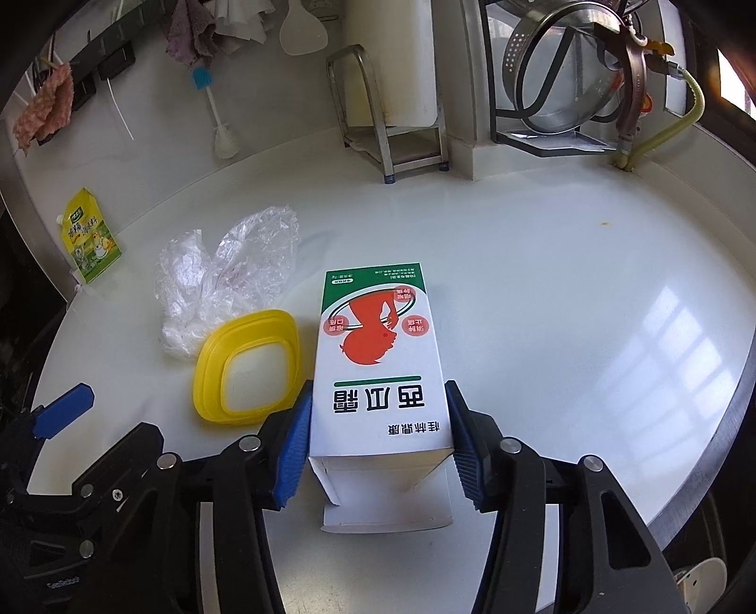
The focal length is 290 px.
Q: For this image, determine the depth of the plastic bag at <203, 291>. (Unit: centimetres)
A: 16.7
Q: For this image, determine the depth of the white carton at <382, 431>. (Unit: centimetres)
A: 9.5
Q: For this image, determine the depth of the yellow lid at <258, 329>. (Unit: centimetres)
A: 17.5
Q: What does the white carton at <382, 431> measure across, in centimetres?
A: 4.9
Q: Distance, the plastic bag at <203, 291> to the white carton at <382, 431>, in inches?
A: 5.9
